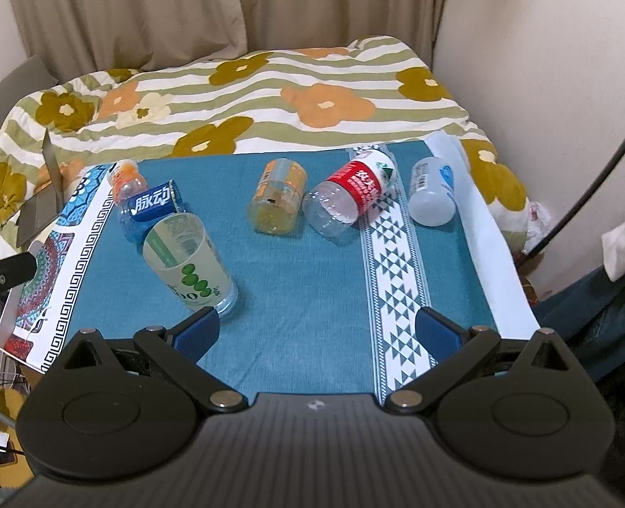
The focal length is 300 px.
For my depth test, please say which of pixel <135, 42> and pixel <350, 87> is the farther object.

Pixel <135, 42>

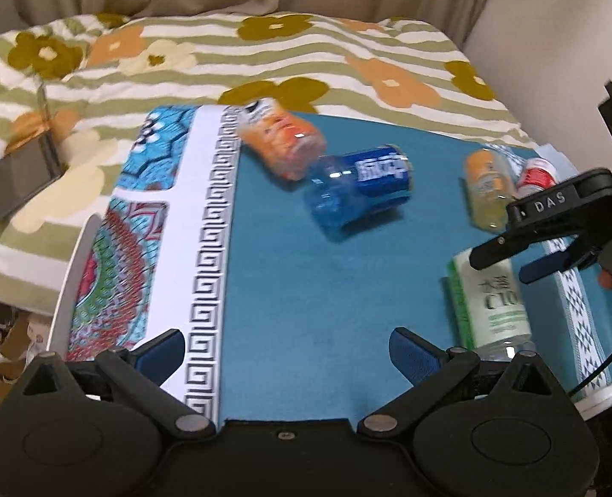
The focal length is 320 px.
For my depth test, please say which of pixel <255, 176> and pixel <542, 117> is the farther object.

Pixel <542, 117>

